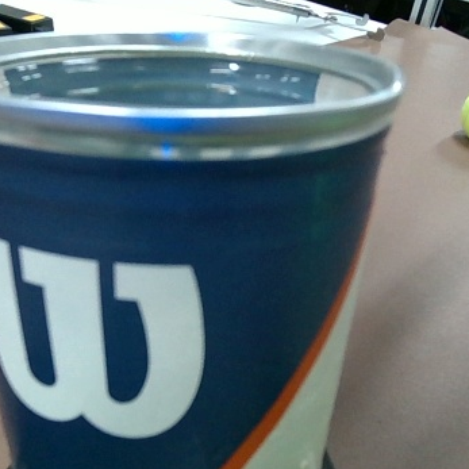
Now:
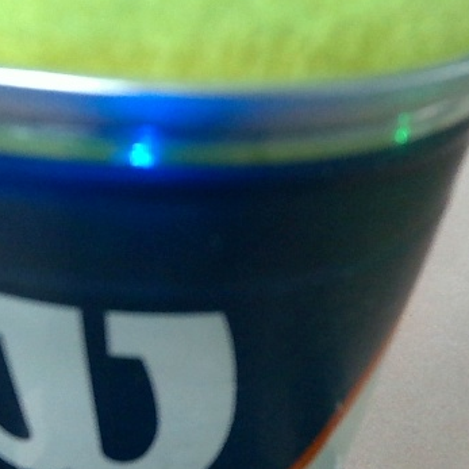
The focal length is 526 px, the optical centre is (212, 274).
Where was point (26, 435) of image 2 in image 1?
moved
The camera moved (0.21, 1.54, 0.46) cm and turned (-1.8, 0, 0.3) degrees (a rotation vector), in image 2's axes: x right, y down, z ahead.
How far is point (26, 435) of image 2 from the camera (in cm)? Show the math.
Same point in image 1: it moved, so can't triangulate
Depth ≈ 7.8 cm
